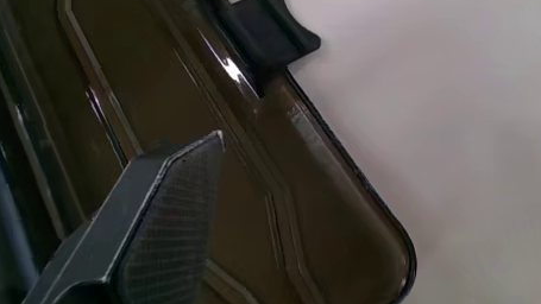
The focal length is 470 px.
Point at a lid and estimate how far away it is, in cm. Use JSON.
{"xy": [117, 58], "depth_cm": 17.7}
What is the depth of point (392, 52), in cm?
17.3
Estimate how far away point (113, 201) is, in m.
0.07
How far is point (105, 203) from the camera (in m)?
0.07
